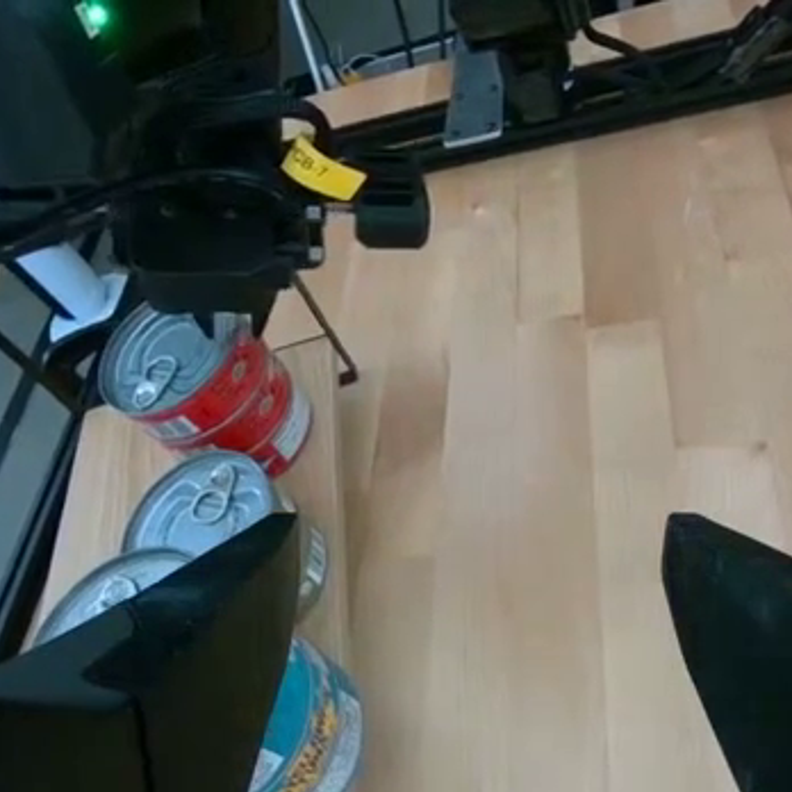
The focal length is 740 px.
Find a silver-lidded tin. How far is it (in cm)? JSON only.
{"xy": [128, 572], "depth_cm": 28.0}
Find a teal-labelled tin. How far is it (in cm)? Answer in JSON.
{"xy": [306, 772], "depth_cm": 30.3}
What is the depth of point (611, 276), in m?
0.51
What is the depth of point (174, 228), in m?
0.29
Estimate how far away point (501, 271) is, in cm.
54.3
